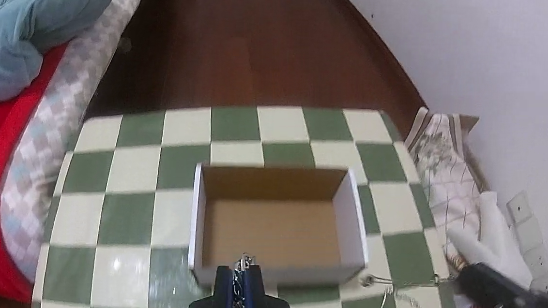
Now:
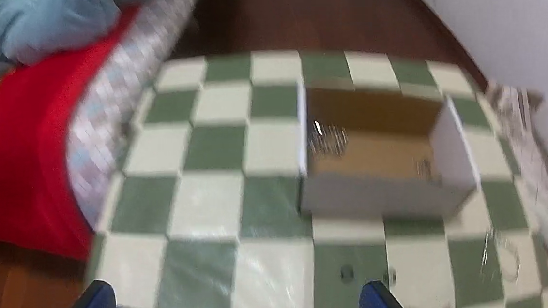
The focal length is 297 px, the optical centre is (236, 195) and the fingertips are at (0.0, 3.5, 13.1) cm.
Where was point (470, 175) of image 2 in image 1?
[361, 253]
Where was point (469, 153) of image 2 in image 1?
[362, 230]
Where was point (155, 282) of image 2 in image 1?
out of view
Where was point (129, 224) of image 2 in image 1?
[58, 292]
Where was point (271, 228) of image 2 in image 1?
[174, 300]
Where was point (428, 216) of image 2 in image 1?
[323, 283]
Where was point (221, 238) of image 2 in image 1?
[133, 307]
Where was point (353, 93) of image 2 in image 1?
[251, 170]
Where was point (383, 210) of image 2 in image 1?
[278, 281]
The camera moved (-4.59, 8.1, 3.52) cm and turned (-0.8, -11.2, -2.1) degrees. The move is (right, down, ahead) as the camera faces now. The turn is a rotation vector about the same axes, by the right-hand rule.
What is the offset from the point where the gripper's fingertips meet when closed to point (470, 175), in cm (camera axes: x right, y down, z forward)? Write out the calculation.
Same point in image 1: (361, 253)
Lens distortion: too large to triangulate
Estimated depth ≈ 22.3 cm
Right of the camera ≈ 22.9 cm
Down from the camera ≈ -2.0 cm
From the fingertips = (right, down, depth) - fingertips = (22.9, -2.0, 22.3) - (0.0, 3.5, 13.1) = (22.9, -5.5, 9.2) cm
Is that point where the fingertips would close? no
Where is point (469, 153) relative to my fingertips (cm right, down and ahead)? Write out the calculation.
Same point in image 1: (362, 230)
Lens distortion: too large to triangulate
Estimated depth ≈ 22.7 cm
Right of the camera ≈ 23.3 cm
Down from the camera ≈ -4.2 cm
From the fingertips = (right, down, depth) - fingertips = (23.3, -4.2, 22.7) - (0.0, 3.5, 13.1) = (23.3, -7.7, 9.6) cm
Is that point where the fingertips would close? no
